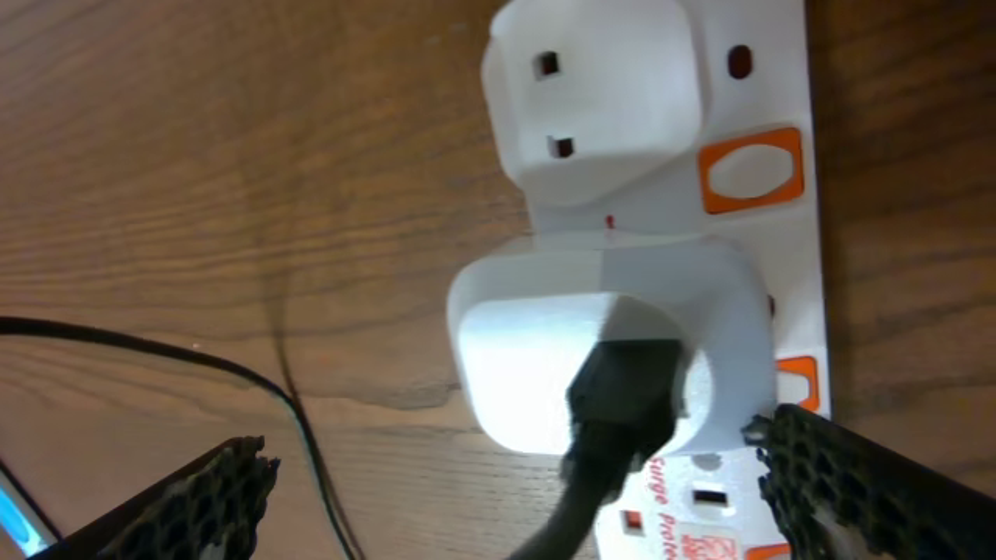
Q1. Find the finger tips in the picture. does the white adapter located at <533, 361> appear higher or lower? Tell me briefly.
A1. The white adapter located at <533, 361> is higher in the picture.

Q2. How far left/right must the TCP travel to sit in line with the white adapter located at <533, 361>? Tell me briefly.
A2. Maybe 0.8 centimeters to the right.

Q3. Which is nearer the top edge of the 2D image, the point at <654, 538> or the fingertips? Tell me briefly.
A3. The fingertips are closer to the top edge than the point at <654, 538>.

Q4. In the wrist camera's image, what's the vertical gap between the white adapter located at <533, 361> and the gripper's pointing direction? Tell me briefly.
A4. Target offset 1.1 centimeters up.

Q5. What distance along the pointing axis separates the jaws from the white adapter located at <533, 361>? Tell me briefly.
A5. Close to 1.7 centimeters.

